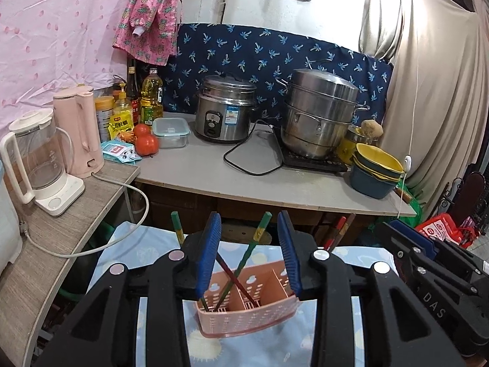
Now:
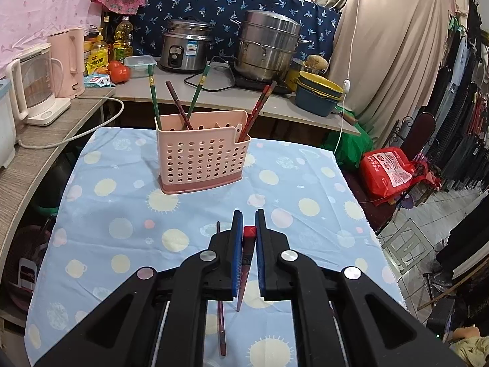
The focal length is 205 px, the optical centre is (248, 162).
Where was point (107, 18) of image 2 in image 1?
[132, 69]
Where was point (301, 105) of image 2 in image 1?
[356, 187]
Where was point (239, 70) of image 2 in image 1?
[287, 144]
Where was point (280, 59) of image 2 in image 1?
[335, 133]
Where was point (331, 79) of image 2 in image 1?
[385, 148]
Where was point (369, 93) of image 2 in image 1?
[420, 155]
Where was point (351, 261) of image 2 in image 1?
out of view
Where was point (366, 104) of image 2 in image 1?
[417, 166]
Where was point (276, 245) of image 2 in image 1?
on the gripper
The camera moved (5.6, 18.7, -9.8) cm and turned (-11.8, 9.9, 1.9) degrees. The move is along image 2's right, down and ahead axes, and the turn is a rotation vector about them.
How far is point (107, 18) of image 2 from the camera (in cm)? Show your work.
Match in image 1: (132, 69)
Lens distortion: too large to triangulate
Depth by eye ~ 65.0 cm
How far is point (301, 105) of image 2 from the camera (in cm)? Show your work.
Match in image 1: (356, 187)
Lens distortion: too large to triangulate
Depth by eye ~ 87.8 cm
